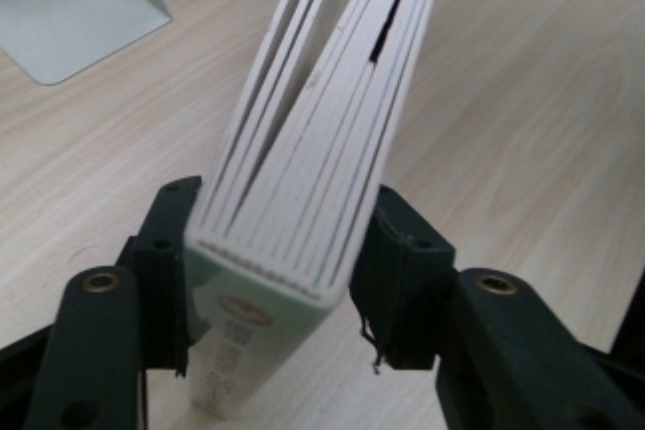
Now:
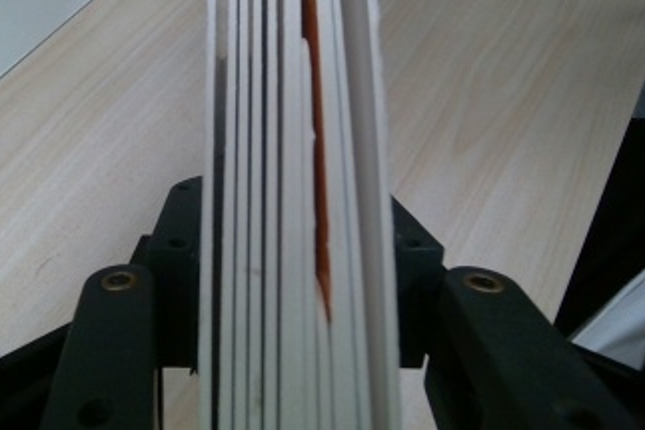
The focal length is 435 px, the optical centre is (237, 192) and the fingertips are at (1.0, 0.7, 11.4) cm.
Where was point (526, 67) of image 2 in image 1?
[565, 145]
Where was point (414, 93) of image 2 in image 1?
[455, 152]
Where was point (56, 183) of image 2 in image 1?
[104, 178]
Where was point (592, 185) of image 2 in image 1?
[630, 267]
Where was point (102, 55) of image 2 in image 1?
[165, 73]
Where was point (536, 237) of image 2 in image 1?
[571, 308]
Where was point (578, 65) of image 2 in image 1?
[616, 151]
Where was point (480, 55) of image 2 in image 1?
[521, 128]
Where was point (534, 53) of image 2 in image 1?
[573, 135]
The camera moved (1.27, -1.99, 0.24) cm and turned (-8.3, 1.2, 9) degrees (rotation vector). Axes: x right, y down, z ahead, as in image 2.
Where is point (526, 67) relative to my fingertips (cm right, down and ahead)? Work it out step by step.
In image 1: (565, 145)
Lens distortion: small
Without the rotation = (565, 145) rotated by (8.3, -1.2, -9) degrees = (546, 29)
Shift in y = 29 − 67 = -38 px
Pixels from centre = 29 − 192 = -163 px
Depth = (focal length × move down − pixels from centre × move ahead) ÷ shift = (435 × (-1.99) − (-163) × 0.24) ÷ (-38) = (-865.65 − (-39.12)) ÷ (-38) = -826.53 ÷ (-38) = 21.8 cm
Right of the camera = (x − centre x) × depth ÷ focal length = (526 − 237) × 21.8 ÷ 435 = 14.5 cm
Down from the camera = (y − centre y) × depth ÷ focal length = (67 − 192) × 21.8 ÷ 435 = -6.3 cm
From the fingertips = (right, down, depth) − fingertips = (14.5, -6.3, 21.8) − (1.0, 0.7, 11.4) = (13.5, -7.0, 10.4) cm
If I closed now, would that point be between the fingertips? no
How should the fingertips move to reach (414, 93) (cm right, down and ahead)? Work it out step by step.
In image 1: (455, 152)
Lens distortion: small
Without the rotation = (455, 152) rotated by (8.3, -1.2, -9) degrees = (436, 54)
Shift in y = 54 − 93 = -39 px
Pixels from centre = 54 − 192 = -138 px
Depth = (focal length × move down − pixels from centre × move ahead) ÷ shift = (435 × (-1.99) − (-138) × 0.24) ÷ (-39) = (-865.65 − (-33.12)) ÷ (-39) = -832.53 ÷ (-39) = 21.3 cm
Right of the camera = (x − centre x) × depth ÷ focal length = (414 − 237) × 21.3 ÷ 435 = 8.7 cm
Down from the camera = (y − centre y) × depth ÷ focal length = (93 − 192) × 21.3 ÷ 435 = -4.8 cm
From the fingertips = (right, down, depth) − fingertips = (8.7, -4.8, 21.3) − (1.0, 0.7, 11.4) = (7.7, -5.5, 9.9) cm
If I closed now, would that point be between the fingertips? no
